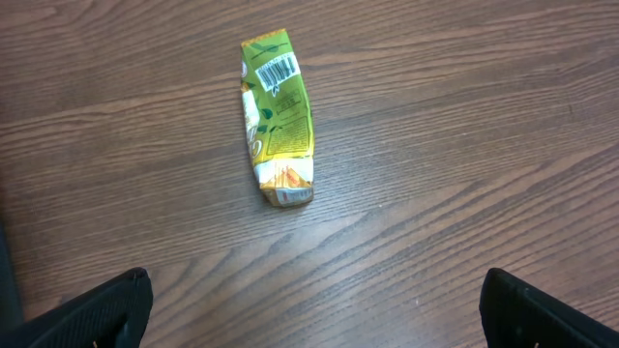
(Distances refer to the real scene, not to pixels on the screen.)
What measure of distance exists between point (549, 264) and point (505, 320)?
25.3cm

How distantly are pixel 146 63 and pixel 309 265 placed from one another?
247mm

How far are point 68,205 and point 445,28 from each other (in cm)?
40.0

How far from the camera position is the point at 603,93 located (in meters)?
0.32

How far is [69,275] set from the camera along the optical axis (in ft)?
0.81

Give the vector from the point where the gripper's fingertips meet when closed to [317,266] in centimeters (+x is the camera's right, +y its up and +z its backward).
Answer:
(0.7, -4.2, -16.4)

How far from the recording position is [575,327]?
0.06 meters

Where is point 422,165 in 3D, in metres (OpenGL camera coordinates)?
(0.102, 0.008, -0.288)

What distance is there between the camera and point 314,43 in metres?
0.32

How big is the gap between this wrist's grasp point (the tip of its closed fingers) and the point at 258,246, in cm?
17.3

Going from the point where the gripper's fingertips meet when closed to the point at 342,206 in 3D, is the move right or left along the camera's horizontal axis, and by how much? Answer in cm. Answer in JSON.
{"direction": "right", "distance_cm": 2.9}

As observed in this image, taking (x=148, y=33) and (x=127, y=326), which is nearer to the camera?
(x=127, y=326)

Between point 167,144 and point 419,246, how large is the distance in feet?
0.78

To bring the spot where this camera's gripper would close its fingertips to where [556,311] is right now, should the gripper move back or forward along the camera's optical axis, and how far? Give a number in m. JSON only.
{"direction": "back", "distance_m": 0.030}

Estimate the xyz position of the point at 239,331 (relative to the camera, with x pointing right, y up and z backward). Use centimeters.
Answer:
(-5.5, -12.1, -24.3)

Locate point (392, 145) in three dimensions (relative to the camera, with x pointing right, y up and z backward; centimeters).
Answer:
(7.6, 2.7, -29.2)

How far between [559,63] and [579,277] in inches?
8.55

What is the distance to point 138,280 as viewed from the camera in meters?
0.08

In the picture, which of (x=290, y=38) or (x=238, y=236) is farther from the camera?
(x=290, y=38)

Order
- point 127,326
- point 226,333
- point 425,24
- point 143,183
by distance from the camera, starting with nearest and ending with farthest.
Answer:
1. point 127,326
2. point 226,333
3. point 143,183
4. point 425,24

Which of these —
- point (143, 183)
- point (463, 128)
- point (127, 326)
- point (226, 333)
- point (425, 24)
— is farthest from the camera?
point (425, 24)

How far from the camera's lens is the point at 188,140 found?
284 millimetres

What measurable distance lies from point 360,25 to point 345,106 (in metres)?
0.10

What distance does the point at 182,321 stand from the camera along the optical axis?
24.3 centimetres

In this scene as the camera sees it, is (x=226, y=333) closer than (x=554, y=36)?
Yes

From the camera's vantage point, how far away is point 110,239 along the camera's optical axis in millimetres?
257

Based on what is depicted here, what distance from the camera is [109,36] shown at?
1.019 feet
